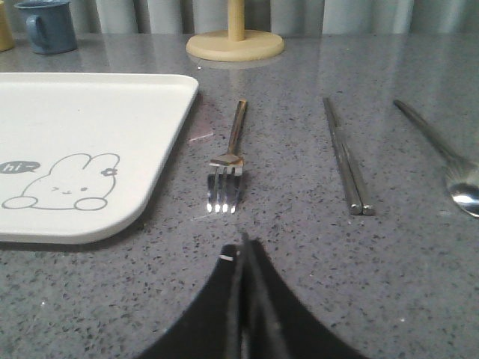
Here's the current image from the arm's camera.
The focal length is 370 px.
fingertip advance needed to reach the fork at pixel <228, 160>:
13.2 centimeters
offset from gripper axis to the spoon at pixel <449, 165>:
Right: 15.0 centimeters / down: 2.0 centimeters
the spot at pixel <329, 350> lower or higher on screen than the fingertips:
Lower
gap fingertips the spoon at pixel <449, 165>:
21.9 centimeters
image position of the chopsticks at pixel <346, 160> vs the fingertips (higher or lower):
Higher
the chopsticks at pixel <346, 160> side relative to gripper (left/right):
Right
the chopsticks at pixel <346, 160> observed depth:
27.4 centimeters
